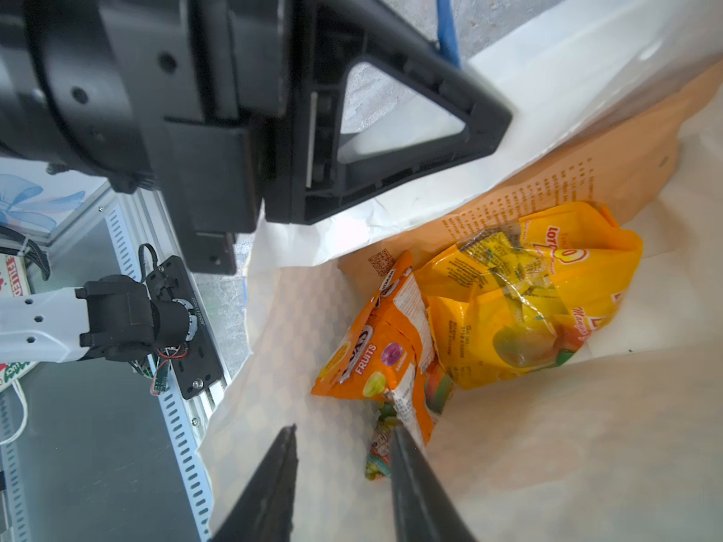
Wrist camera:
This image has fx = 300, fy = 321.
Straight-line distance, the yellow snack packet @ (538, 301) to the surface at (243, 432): 0.228 m.
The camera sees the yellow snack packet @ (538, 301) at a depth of 0.248 m.
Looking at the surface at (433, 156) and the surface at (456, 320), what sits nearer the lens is the surface at (433, 156).
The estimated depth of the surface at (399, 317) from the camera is 0.218 m.
